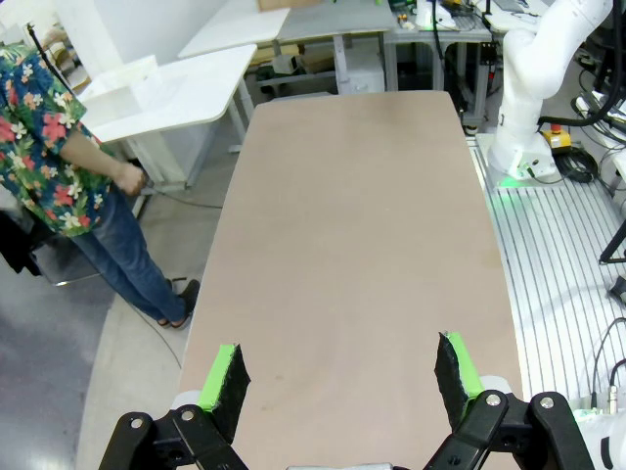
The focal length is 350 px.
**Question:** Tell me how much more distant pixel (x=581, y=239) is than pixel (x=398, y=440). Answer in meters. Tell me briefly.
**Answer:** Roughly 0.285 meters farther from the camera.

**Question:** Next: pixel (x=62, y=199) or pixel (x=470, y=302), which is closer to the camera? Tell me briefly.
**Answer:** It's pixel (x=470, y=302).

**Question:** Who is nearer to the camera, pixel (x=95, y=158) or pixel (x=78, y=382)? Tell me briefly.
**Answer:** Pixel (x=95, y=158) is nearer the lens.

